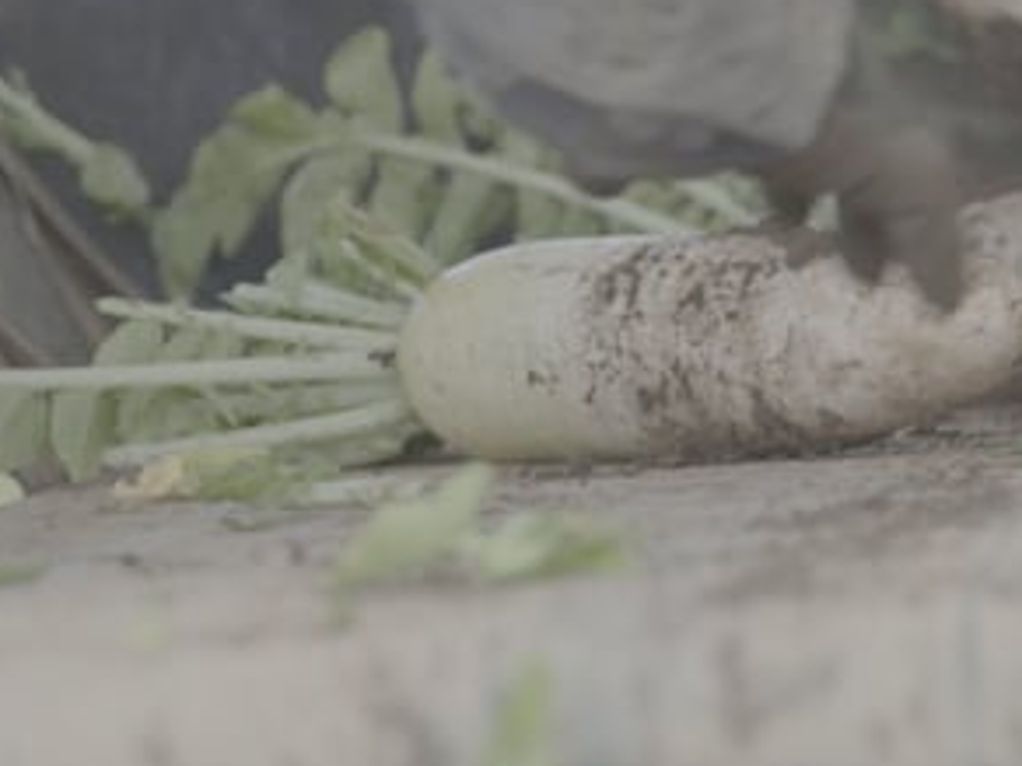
For this photo, is the white radish root seen at [778, 334] or the green leaf seen at [232, 183] closer to the camera? -> white radish root
What's the camera's distance to the radish stem seen at [271, 435]? [metres] A rough figure will do. Digits only. -> 1.5
Test: the green leaf seen at [232, 183] width greater than 0.01 m? Write 1 for yes and 0 for no. -> 1
